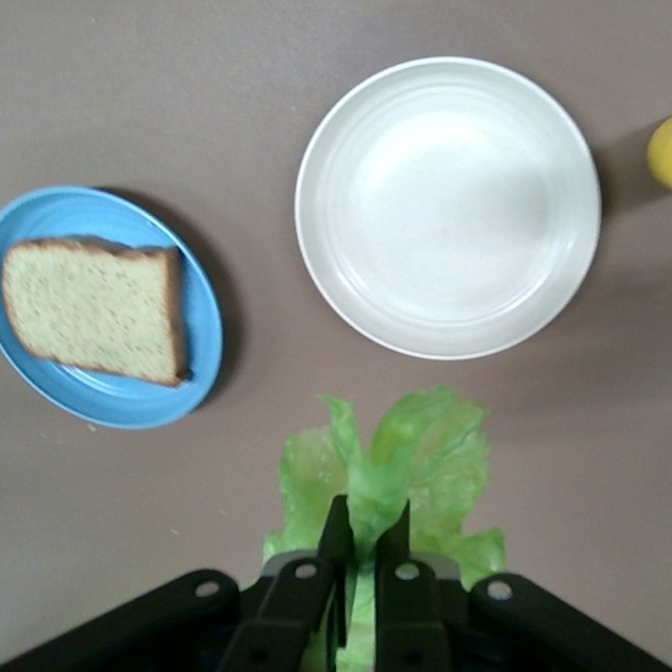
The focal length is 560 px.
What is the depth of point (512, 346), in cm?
42.3
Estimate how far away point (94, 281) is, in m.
0.417
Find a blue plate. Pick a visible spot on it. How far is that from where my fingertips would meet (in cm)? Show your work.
Where the fingertips would meet: at (373, 531), depth: about 16.4 cm
Blue plate: at (206, 377), depth: about 44.0 cm
Ahead = object depth - fingertip depth = 44.0 - 16.4 = 27.6 cm
Right of the fingertips: about -15.0 cm
Down from the fingertips: about -2.1 cm
Total distance = sqrt(ahead^2 + right^2 + down^2) = sqrt(27.6^2 + (-15.0)^2 + (-2.1)^2) = 31.5 cm
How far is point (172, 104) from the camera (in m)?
0.386
